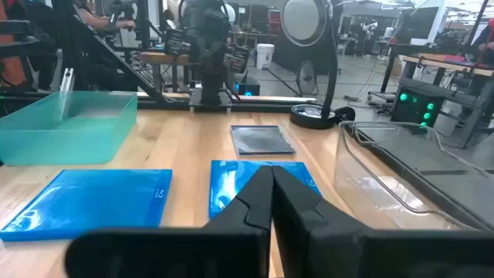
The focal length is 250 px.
tool tip to the blue case @ <91, 199>	326 mm
